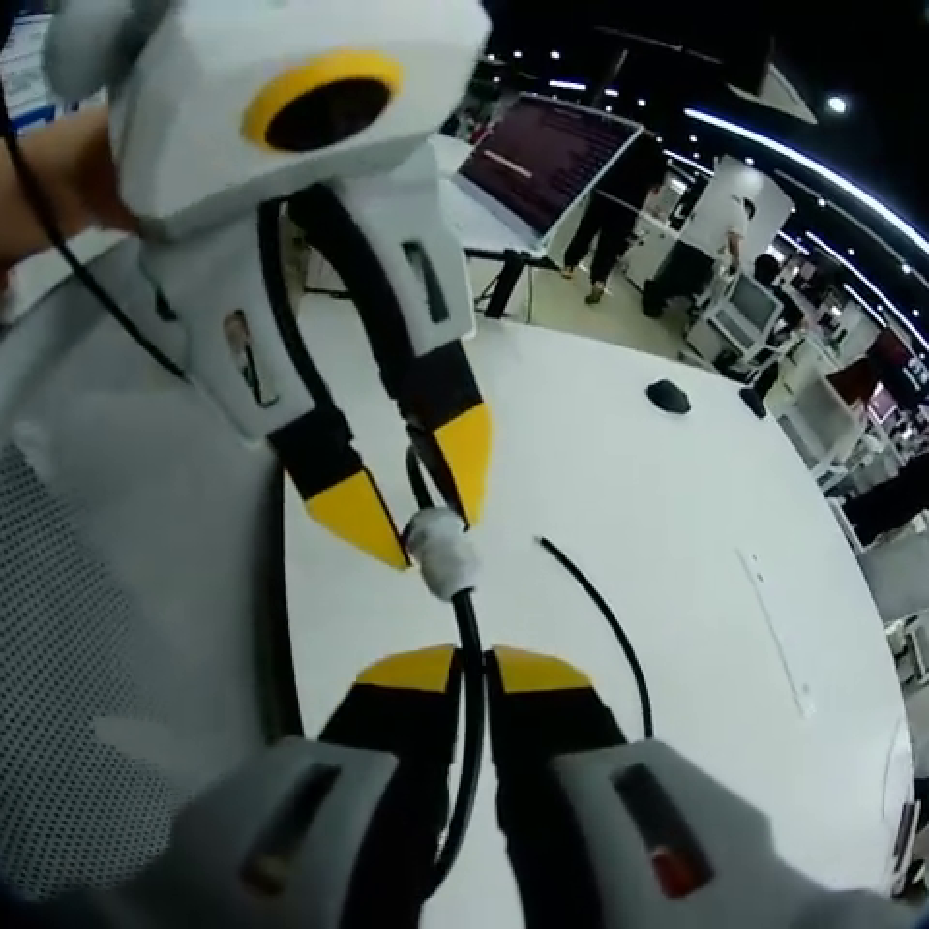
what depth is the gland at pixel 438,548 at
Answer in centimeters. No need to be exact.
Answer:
13 centimeters.
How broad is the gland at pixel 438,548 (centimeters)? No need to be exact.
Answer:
2 centimeters.
